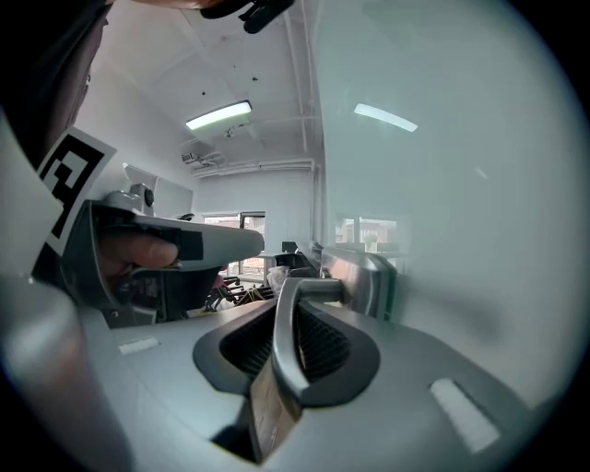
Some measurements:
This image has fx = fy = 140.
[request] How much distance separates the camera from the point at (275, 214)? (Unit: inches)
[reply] 142.9 in
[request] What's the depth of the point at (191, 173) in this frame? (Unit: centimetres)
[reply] 356.5 cm
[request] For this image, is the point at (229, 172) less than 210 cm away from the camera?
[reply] No
